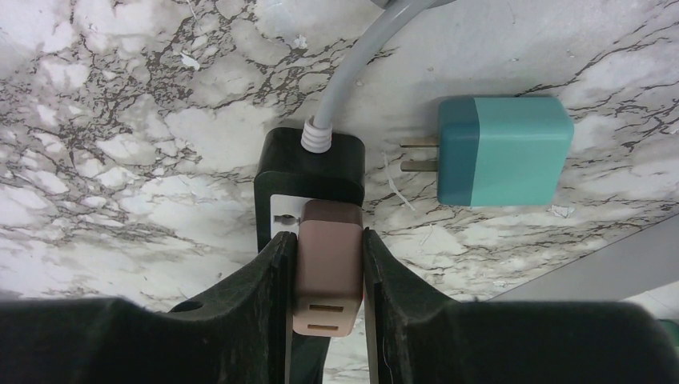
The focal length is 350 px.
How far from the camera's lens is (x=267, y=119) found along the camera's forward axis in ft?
0.562

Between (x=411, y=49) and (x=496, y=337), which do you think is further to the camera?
(x=411, y=49)

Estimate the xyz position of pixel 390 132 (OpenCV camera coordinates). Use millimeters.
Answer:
(23, -29, 162)

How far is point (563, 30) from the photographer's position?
120mm

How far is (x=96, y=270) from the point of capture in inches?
13.01

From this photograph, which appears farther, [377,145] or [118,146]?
[118,146]

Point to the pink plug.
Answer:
(329,272)

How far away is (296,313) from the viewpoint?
0.132m

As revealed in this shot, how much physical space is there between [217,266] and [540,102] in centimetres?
24.6

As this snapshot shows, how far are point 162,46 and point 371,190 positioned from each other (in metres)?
0.121

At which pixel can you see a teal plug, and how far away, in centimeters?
[505,152], 12.7 centimeters

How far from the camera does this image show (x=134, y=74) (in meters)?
0.169

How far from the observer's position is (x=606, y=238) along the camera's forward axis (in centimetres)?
17.8

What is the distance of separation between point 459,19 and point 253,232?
0.580 feet

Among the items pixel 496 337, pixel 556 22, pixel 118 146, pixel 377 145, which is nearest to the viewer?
pixel 496 337

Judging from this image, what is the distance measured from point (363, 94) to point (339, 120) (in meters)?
0.018

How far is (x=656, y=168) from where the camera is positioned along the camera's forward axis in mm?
147

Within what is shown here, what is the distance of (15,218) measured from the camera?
29.5cm

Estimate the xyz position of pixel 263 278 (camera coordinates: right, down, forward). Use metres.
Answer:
(-0.021, 0.022, 0.091)
